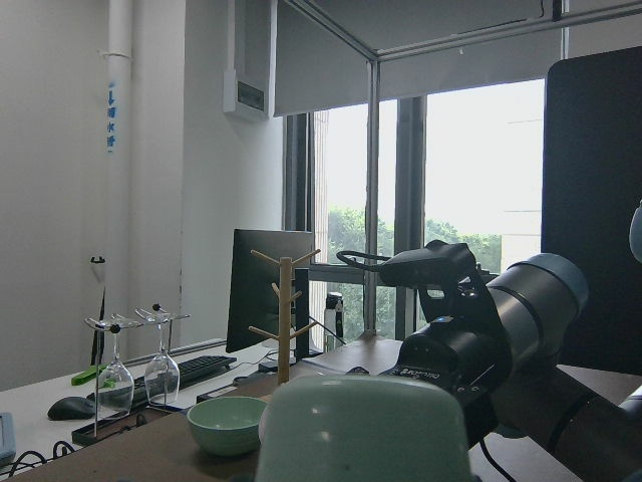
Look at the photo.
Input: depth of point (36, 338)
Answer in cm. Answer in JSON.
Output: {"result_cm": 244.7}
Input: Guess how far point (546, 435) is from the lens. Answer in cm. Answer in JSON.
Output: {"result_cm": 47.4}
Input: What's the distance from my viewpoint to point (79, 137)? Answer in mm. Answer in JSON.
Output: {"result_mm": 2623}
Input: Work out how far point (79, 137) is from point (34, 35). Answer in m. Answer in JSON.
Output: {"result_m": 0.540}
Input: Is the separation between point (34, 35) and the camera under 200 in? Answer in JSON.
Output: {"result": true}
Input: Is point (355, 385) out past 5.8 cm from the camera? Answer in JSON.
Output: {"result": true}
